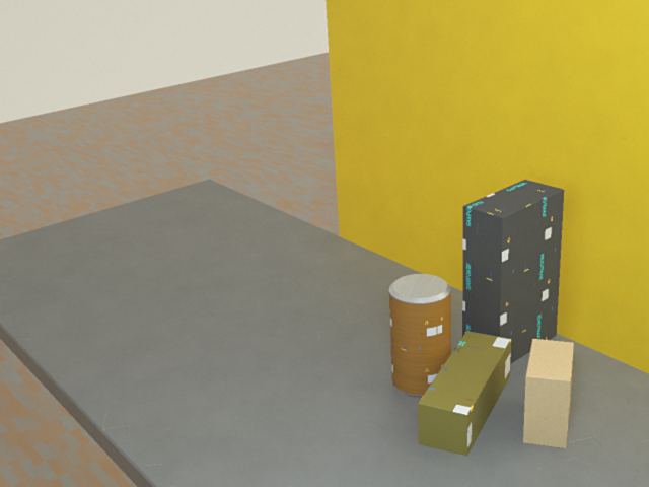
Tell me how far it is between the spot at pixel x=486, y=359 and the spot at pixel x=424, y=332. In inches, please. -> 3 in
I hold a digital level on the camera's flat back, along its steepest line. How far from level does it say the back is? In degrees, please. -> 66 deg
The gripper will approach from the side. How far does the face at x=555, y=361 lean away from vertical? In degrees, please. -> 90 deg
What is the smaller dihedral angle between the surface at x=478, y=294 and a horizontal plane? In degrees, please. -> 90 deg
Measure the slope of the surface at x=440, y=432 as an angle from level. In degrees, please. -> 90 deg
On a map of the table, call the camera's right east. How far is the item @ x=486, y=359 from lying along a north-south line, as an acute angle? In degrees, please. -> 28 deg
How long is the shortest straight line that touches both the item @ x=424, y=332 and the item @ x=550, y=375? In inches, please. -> 3 in
